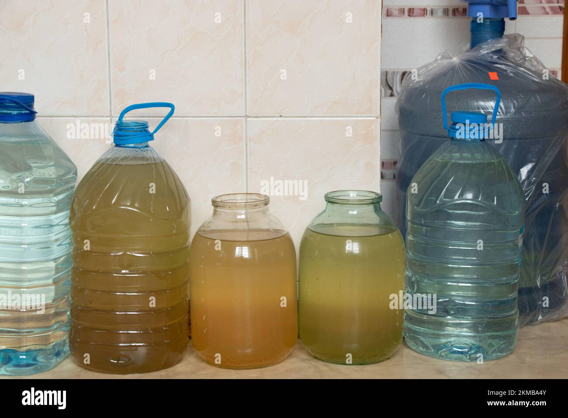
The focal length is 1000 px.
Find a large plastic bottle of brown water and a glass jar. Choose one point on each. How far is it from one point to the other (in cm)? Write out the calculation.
Large plastic bottle of brown water: at (129, 257), depth ≈ 135.2 cm
Glass jar: at (244, 285), depth ≈ 135.1 cm
Offset in the image plane ≈ 15.9 cm
Depth offset = 135.2 - 135.1 = 0.1 cm
Straight-line distance = √(offset in the image plane² + depth offset²) = √(15.9² + 0.1²) = 15.9 cm
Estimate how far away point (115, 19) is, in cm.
142.4
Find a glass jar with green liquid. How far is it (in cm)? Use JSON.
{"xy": [351, 280], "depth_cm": 136.7}
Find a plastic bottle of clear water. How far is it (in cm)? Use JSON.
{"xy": [463, 245], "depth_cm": 141.5}
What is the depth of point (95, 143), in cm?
145.3
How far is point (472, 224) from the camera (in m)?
1.409
